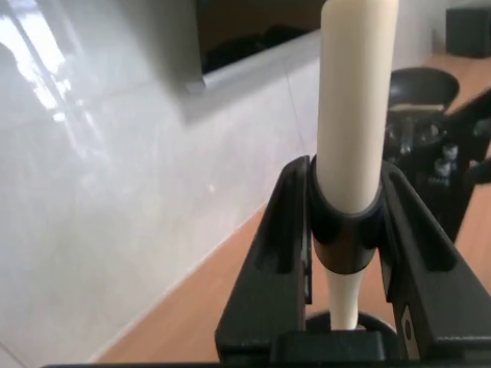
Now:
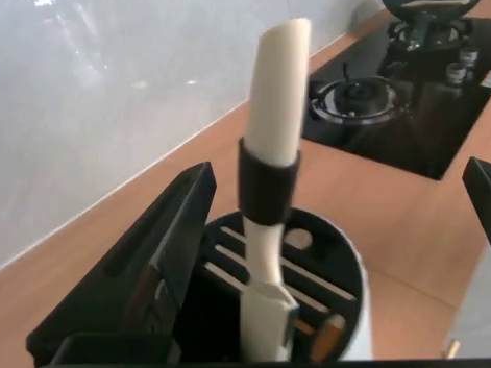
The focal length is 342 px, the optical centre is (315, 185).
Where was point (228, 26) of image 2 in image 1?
[252, 145]
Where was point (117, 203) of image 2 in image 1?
[167, 308]
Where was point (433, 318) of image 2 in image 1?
out of view
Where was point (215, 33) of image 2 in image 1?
[242, 153]
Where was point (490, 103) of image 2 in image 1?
[475, 191]
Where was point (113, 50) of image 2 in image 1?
[167, 179]
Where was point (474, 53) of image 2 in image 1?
[455, 148]
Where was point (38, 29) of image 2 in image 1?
[117, 173]
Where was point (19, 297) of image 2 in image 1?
out of view
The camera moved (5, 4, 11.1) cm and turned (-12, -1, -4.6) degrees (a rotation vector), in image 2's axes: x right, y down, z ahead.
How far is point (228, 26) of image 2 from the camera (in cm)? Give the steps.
Match in image 1: (252, 145)
Lens distortion: small
Corrected for the turn = (252, 145) rotated by (12, 1, 4.6) degrees = (262, 65)
Disparity in y = 65 − 26 = 39 px
Pixels from centre = 65 − 185 = -120 px
Depth = (focal length × move down − pixels from centre × move ahead) ÷ disparity = (342 × 4 − (-120) × 11.1) ÷ 39 = (1368 − (-1332)) ÷ 39 = 2700 ÷ 39 = 69.2 cm
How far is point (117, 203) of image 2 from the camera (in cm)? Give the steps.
Match in image 1: (167, 308)
Lens distortion: small
Corrected for the turn = (167, 308) rotated by (12, 1, 4.6) degrees = (175, 220)
Disparity in x = 175 − 117 = 58 px
Pixels from centre = 175 − 315 = -140 px
Depth = (focal length × move right − pixels from centre × move ahead) ÷ disparity = (342 × 5 − (-140) × 11.1) ÷ 58 = (1710 − (-1554)) ÷ 58 = 3264 ÷ 58 = 56.3 cm
